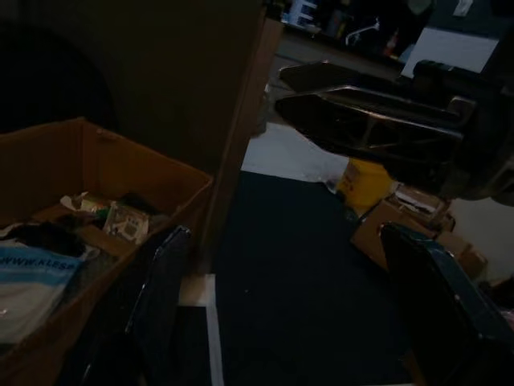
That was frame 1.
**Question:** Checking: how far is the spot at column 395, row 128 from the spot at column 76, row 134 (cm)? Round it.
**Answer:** Close to 65 cm.

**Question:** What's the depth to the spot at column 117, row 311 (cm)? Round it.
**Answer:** 7 cm.

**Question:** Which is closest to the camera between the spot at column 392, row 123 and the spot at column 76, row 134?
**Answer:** Should be the spot at column 392, row 123.

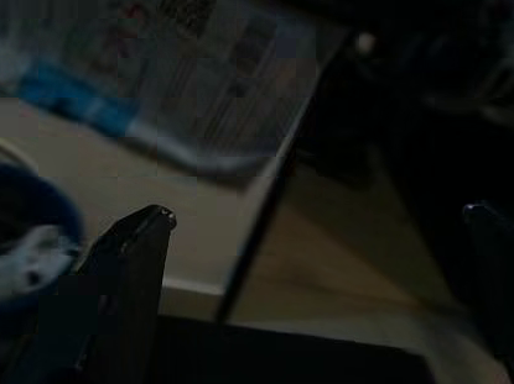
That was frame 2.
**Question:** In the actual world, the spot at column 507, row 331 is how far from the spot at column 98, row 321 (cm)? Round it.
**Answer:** The distance is about 7 cm.

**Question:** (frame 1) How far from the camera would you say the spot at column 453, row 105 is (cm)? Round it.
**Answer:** Roughly 14 cm from the viewpoint.

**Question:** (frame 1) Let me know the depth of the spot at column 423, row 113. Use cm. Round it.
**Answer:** It's about 12 cm away.

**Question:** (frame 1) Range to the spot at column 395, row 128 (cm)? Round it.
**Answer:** That's 12 cm.

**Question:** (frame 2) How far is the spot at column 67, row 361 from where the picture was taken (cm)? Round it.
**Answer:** I'd say 7 cm.

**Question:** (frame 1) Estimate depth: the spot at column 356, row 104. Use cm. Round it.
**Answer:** 12 cm or so.

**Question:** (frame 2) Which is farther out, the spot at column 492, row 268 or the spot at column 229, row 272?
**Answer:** It would be the spot at column 229, row 272.

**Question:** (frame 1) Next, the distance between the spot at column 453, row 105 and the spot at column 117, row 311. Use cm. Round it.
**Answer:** It comes to 14 cm.

